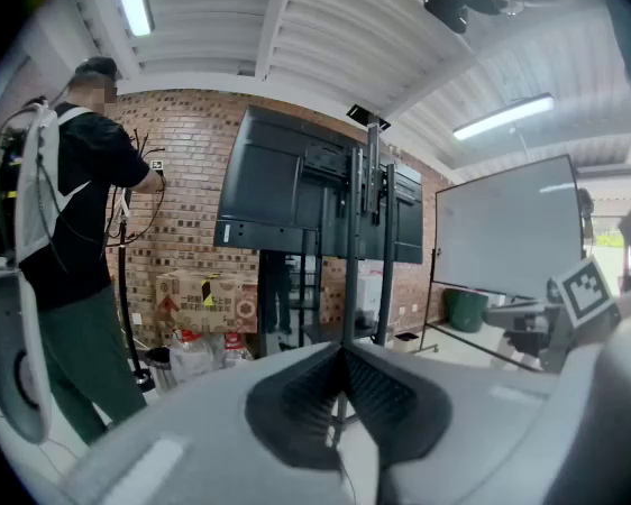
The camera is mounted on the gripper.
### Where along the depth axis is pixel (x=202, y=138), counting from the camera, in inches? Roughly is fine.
44 inches, roughly.

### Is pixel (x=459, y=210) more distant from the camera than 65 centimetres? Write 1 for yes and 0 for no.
1

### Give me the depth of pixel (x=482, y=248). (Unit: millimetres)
Approximately 920 millimetres.

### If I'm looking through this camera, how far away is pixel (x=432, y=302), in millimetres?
Approximately 2164 millimetres.

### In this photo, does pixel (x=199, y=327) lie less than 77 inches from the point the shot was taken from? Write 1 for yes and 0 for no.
1

